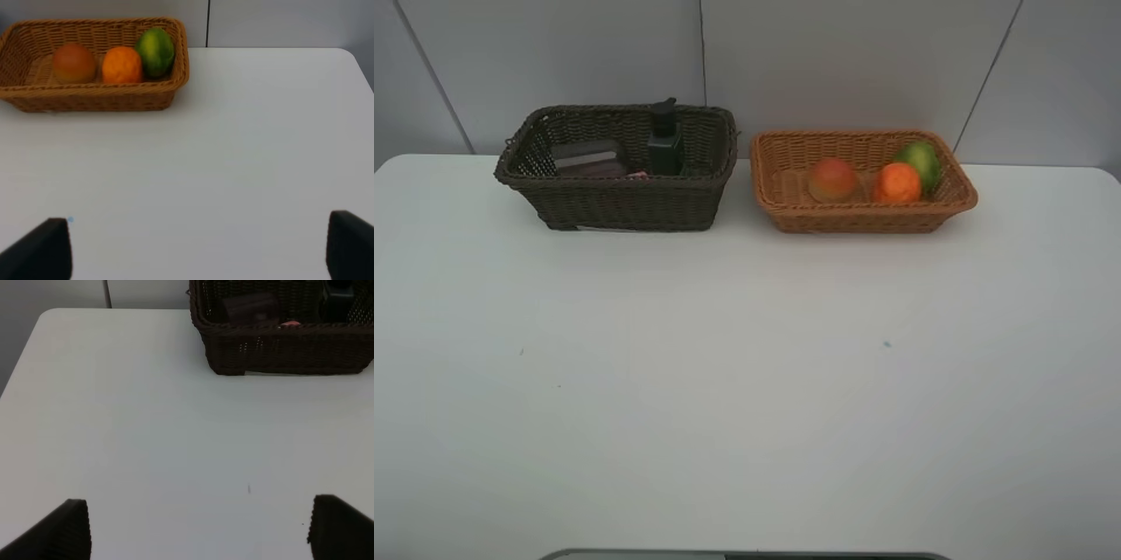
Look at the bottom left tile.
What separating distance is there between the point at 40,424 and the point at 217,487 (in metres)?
0.258

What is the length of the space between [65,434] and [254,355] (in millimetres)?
289

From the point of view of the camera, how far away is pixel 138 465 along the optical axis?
449 mm

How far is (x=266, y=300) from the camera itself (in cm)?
56.0

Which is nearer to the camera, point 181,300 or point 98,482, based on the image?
point 98,482

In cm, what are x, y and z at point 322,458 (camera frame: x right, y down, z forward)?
(17.4, 5.2, 45.6)

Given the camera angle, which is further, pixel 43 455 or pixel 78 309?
pixel 78 309

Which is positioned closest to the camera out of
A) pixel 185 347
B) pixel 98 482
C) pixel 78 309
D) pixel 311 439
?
pixel 98 482

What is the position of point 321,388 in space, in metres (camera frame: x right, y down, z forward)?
(0.203, -0.044, 0.539)

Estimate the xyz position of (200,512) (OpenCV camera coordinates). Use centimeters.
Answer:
(1.5, 10.8, 40.6)

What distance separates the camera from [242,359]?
53.0 cm

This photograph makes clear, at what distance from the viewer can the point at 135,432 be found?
483 mm

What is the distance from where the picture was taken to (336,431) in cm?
48.6

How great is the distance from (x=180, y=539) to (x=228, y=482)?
0.298 ft

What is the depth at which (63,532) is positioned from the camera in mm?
97

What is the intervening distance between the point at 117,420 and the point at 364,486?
327mm

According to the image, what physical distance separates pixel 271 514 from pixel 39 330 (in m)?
0.503

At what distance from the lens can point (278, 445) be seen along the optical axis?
470 millimetres

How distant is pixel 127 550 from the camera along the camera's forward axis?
37.8 centimetres

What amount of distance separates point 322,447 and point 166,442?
20.6 cm

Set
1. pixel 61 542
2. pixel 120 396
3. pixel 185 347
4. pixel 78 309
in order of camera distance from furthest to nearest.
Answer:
pixel 78 309, pixel 185 347, pixel 120 396, pixel 61 542

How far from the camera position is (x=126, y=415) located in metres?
0.503

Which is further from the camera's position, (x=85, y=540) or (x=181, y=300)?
(x=181, y=300)
